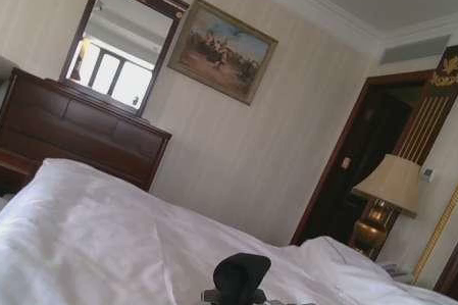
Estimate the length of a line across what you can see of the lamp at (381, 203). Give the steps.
True size ≈ 58.3 cm
Edge pixels: (353, 232), (419, 166)
Size in pixels = √((419 − 353)² + (232 − 166)²) = 93 px
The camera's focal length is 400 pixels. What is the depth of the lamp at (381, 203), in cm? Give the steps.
Depth = focal length × true size / size in pixels = 400 × 58.3 / 93 = 250.8 cm
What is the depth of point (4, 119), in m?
2.739
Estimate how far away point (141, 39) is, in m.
3.225
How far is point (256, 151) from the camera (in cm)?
370.4
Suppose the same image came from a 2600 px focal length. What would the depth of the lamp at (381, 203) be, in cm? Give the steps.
Depth = focal length × true size / size in pixels = 2600 × 58.3 / 93 = 1629.9 cm
